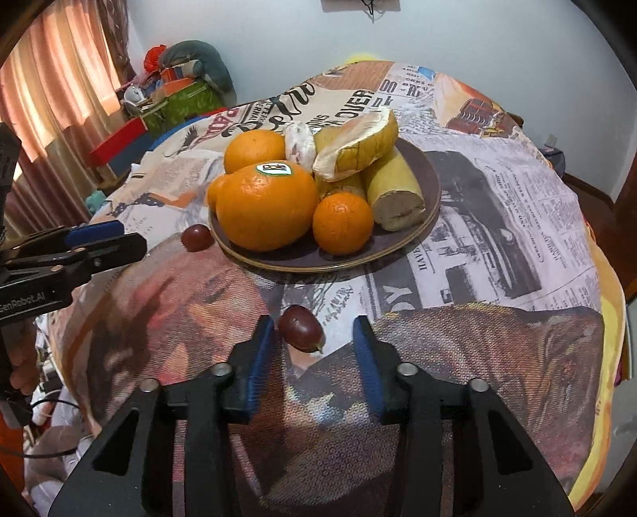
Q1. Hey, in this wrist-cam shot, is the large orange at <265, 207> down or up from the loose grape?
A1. Up

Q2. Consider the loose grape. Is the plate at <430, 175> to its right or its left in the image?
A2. Right

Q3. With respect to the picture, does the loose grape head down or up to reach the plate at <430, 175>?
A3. Up

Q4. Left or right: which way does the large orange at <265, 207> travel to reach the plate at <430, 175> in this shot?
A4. Right

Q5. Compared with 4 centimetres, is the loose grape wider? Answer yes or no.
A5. No

